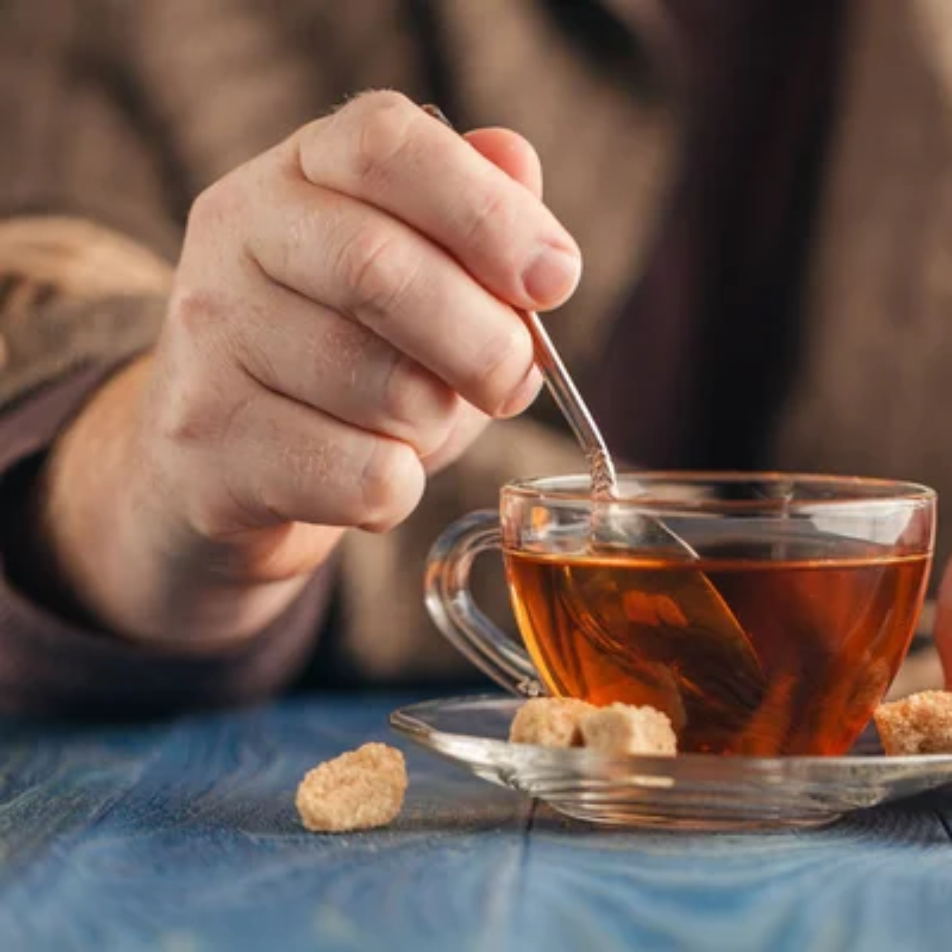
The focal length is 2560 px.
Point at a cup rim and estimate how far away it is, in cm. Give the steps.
Position in the image: (724, 474)
Edges: (500, 489), (934, 493)
Size in pixels = sqrt((934 - 500)**2 + (493 - 489)**2) = 434 px
Real size ~ 9.8 cm
Depth = focal length * real size / size in pixels = 2560 * 9.8 / 434 = 57.8 cm
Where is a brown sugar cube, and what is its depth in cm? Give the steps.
Position in the image: (353, 791)
Edges: (301, 815), (405, 767)
Size in pixels = sqrt((405 - 301)**2 + (815 - 767)**2) = 115 px
Real size ~ 2.5 cm
Depth = focal length * real size / size in pixels = 2560 * 2.5 / 115 = 55.7 cm
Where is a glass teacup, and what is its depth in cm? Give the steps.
Position in the image: (703, 612)
Edges: (427, 589), (917, 608)
Size in pixels = sqrt((917 - 427)**2 + (608 - 589)**2) = 490 px
Real size ~ 10.6 cm
Depth = focal length * real size / size in pixels = 2560 * 10.6 / 490 = 55.4 cm
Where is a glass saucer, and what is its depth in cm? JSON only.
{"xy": [672, 774], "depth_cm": 50.6}
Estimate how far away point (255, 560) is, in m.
0.647
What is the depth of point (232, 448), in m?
0.589
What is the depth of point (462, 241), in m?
0.543
